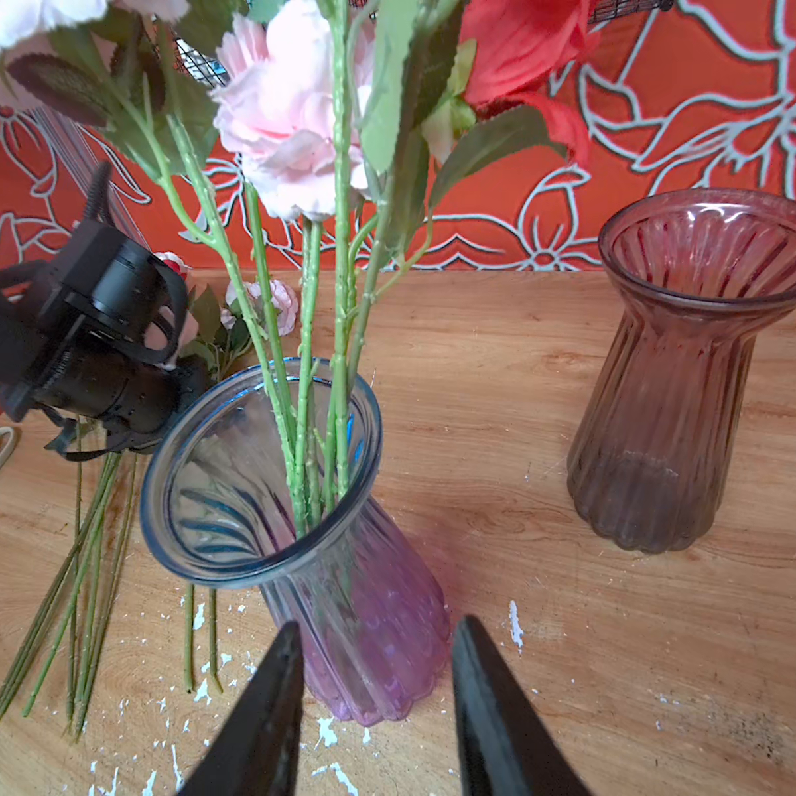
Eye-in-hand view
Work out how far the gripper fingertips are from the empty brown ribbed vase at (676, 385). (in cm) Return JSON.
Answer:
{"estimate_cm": 22.0}
